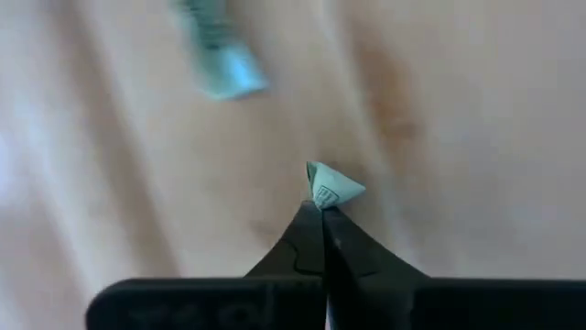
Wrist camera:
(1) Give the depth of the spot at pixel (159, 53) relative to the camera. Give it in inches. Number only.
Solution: 4.2
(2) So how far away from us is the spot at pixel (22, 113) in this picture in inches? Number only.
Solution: 4.5
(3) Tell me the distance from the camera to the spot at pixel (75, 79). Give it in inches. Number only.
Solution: 4.4
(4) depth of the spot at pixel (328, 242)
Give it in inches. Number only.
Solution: 3.3
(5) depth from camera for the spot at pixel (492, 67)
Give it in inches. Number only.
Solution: 3.8
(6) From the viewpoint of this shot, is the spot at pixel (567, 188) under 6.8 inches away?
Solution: yes
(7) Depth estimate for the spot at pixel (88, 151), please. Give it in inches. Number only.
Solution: 4.5
